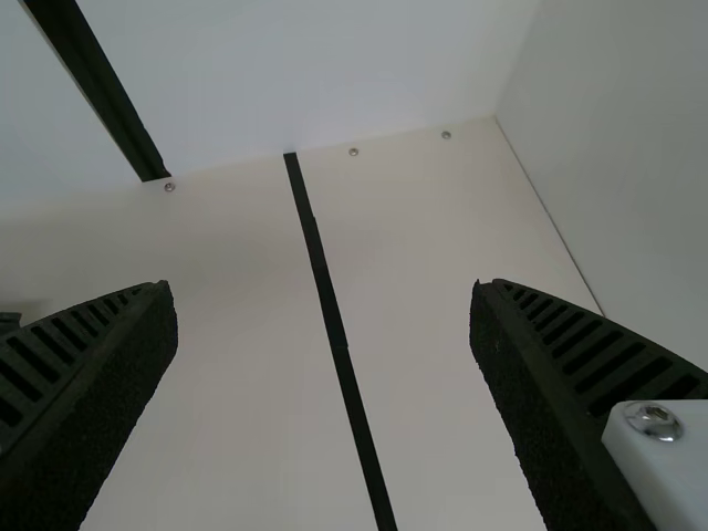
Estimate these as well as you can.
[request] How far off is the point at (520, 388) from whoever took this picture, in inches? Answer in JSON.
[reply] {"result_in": 3.3}
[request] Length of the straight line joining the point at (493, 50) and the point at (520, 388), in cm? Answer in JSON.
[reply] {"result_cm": 57.4}
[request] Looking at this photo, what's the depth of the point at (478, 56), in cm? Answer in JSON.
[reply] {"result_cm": 55.5}
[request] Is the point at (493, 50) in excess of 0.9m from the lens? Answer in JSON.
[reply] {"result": false}
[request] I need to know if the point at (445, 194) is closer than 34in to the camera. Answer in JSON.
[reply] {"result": true}
